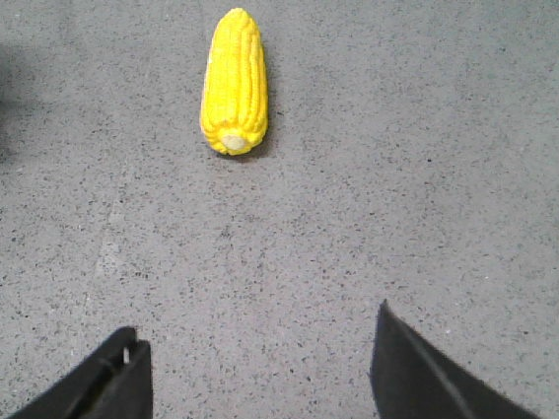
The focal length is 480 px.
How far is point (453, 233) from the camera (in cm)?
33.3
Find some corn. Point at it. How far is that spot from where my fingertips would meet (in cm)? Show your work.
Where the fingertips would meet: at (261, 358), depth ≈ 11.7 cm
Corn: at (234, 113), depth ≈ 35.1 cm
Ahead = object depth − fingertip depth = 35.1 − 11.7 = 23.4 cm
Right of the fingertips ≈ -1.4 cm
Down from the fingertips ≈ -11.2 cm
Straight-line distance = √(ahead² + right² + down²) = √(23.4² + (-1.4)² + (-11.2)²) = 26.0 cm
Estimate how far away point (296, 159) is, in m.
0.381
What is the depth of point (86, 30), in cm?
50.1
